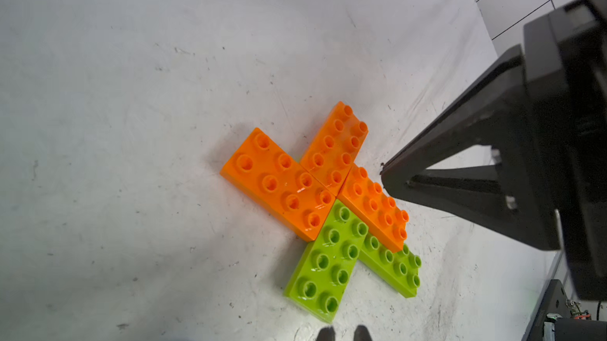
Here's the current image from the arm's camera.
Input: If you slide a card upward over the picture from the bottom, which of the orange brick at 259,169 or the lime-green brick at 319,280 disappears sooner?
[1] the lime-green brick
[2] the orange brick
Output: [1] the lime-green brick
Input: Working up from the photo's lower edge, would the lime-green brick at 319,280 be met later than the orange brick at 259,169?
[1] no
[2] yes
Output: [1] no
